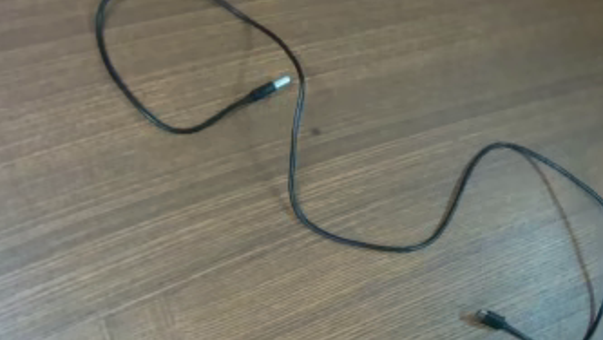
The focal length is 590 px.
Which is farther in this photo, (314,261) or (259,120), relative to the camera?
(259,120)

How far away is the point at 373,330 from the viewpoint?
387mm

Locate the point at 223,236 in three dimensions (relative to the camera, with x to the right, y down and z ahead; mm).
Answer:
(-49, 43, 389)

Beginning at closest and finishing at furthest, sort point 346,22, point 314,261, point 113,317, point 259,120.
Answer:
point 113,317
point 314,261
point 259,120
point 346,22

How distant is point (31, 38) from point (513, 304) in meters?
0.378

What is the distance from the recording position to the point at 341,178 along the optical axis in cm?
41.9

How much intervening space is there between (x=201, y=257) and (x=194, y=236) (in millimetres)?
15

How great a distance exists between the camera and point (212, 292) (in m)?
0.376

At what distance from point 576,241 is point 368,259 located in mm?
176

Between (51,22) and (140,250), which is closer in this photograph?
(140,250)

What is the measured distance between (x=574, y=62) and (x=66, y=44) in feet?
1.332

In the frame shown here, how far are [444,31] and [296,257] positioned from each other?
0.752 ft

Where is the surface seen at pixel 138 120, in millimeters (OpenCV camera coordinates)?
(-106, -32, 404)

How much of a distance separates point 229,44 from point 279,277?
173 mm

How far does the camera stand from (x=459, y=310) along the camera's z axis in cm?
40.4

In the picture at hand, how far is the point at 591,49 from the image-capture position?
510 millimetres

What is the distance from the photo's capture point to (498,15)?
0.500 m

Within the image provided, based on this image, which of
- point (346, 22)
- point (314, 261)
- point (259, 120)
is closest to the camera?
point (314, 261)

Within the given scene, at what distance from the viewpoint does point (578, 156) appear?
18.46 inches

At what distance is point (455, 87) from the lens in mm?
466

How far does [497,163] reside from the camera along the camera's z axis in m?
0.450

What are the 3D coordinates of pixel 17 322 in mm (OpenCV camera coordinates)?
(-162, 88, 350)

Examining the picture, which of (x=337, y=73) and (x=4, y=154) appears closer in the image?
(x=4, y=154)
